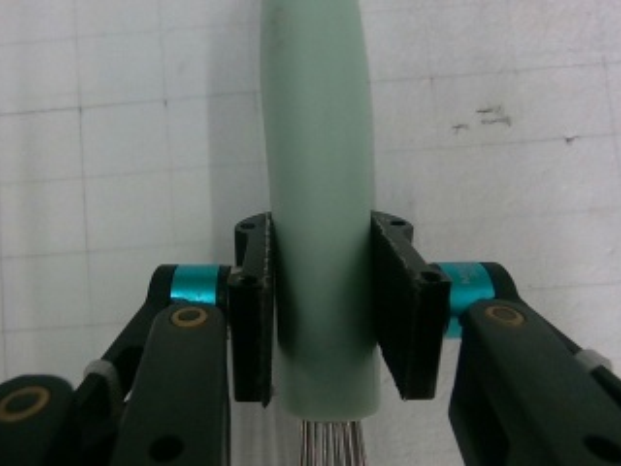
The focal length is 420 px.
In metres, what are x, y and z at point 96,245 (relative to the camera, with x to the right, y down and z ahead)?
(-0.057, 0.003, 0.108)

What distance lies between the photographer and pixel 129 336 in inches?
2.63

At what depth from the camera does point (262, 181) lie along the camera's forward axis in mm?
112

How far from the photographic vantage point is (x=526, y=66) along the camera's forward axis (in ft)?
0.39

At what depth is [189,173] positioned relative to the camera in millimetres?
110

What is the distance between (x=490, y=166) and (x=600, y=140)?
0.03 metres

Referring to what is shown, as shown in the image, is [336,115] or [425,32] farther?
[425,32]

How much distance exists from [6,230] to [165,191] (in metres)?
0.04

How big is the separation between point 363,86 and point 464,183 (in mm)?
45

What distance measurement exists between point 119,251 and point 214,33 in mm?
64

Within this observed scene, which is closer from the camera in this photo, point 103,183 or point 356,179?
point 356,179

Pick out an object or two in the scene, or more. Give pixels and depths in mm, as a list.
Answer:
- whisk (317, 195): 83 mm

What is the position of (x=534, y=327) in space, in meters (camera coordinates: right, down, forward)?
(0.034, 0.014, 0.066)

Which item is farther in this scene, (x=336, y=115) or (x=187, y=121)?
(x=187, y=121)

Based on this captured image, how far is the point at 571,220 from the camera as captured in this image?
0.12 meters

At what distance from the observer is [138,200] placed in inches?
4.29

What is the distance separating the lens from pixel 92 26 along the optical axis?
4.36 inches

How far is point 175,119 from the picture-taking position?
111 millimetres
